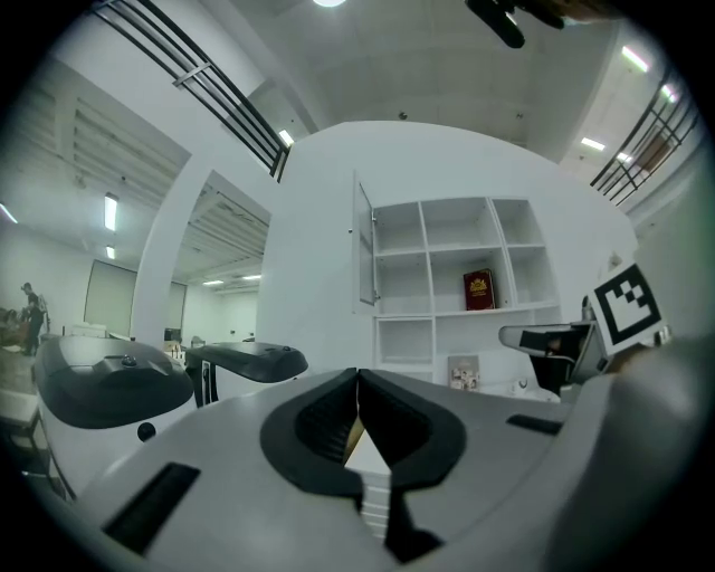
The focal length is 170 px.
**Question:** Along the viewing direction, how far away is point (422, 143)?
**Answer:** approximately 4.1 ft

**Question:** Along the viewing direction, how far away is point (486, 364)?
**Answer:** approximately 2.7 ft

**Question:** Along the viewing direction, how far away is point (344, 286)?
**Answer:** approximately 3.9 ft

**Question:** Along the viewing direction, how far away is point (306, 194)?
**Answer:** approximately 5.2 ft

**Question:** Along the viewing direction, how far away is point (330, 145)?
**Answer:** approximately 5.5 ft

